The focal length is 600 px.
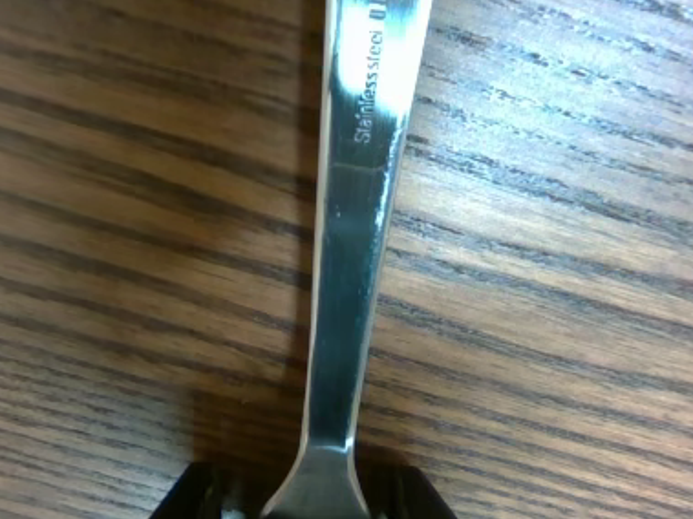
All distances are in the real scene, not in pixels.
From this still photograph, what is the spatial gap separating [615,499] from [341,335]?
0.183ft

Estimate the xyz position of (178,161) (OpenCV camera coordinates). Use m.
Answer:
(-0.023, -0.013, 0.079)

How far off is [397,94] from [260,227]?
2.6 cm

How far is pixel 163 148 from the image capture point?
0.08 meters

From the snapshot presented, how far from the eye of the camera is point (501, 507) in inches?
3.81

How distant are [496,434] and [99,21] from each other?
81 millimetres

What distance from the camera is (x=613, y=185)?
0.08 metres

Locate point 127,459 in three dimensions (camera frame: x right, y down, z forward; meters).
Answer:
(-0.035, 0.032, 0.092)

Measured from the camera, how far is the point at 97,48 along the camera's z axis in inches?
2.96

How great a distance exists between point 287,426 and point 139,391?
0.077 feet

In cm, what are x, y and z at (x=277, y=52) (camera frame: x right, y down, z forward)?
(-0.9, -2.6, 7.6)

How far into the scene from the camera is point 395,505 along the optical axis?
0.281 ft

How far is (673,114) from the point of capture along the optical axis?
0.263 ft

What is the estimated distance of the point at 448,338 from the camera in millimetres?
88

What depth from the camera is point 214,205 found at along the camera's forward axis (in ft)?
0.27

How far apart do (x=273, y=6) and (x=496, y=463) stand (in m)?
0.07

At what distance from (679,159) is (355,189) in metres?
0.04

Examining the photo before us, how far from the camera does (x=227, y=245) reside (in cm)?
8.3
